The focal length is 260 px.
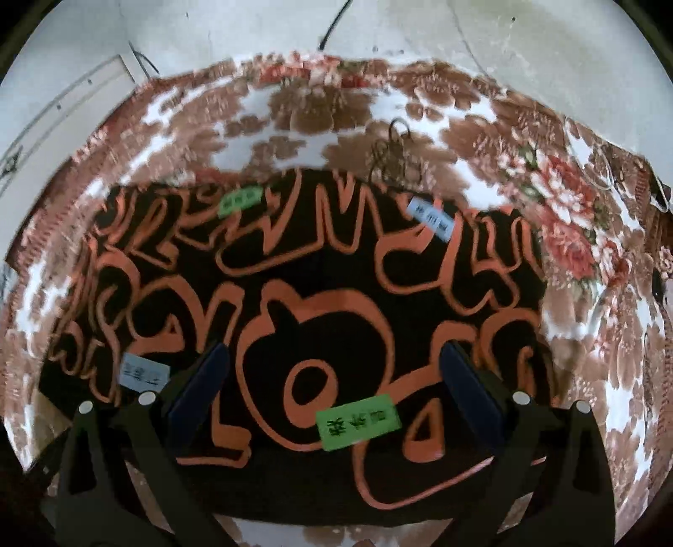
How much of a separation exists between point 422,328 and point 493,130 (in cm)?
45.6

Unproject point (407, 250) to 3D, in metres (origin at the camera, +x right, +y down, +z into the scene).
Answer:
(0.058, -0.019, 0.207)

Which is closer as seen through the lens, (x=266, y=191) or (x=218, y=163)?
(x=266, y=191)

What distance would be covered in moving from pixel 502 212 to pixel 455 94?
1.147 ft

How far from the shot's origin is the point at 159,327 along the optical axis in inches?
6.30

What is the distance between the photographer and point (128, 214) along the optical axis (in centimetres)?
22.7

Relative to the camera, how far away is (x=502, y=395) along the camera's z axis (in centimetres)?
6.7

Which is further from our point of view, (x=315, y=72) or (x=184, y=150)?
(x=315, y=72)

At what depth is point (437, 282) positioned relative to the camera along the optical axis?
0.658ft

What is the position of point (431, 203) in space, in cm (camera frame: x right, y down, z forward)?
(9.5, -7.0, 23.9)

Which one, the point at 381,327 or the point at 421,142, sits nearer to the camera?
the point at 381,327

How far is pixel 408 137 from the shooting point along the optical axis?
1.286ft

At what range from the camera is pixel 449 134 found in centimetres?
38.7

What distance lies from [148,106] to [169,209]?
0.618 m

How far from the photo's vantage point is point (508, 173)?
0.360 metres

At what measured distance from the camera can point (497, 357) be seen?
6.34 inches

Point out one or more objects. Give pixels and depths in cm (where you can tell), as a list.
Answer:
- cable (325, 38)
- pale floor (420, 30)
- blanket (319, 118): 40.0 cm

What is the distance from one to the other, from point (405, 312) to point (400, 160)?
0.269 m
